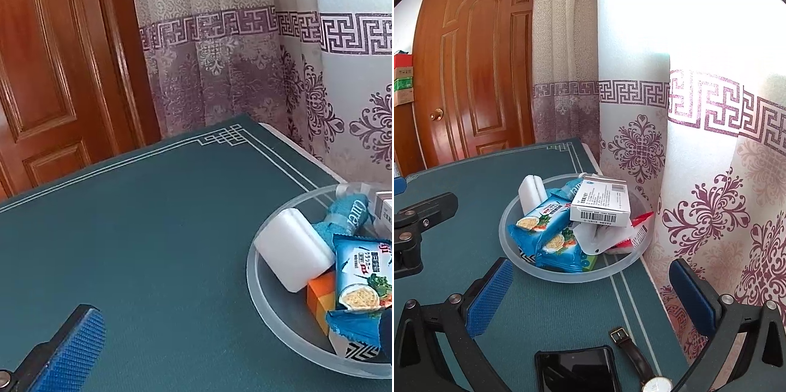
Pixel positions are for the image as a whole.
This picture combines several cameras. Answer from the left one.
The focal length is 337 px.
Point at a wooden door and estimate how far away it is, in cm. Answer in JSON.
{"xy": [13, 33], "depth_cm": 61.7}
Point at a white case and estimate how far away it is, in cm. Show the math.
Pixel: (291, 251)
Edges: (269, 219), (315, 278)
Size in the image = √((315 - 269)² + (278 - 219)²) = 75 px
Real size ≈ 6.1 cm
Distance from the camera = focal length × real size / size in the image = 337 × 6.1 / 75 = 27.4 cm
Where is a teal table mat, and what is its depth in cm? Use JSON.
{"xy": [105, 251], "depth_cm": 36.8}
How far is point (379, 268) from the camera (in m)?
0.229
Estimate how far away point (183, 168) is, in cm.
49.7
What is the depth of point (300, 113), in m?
0.592
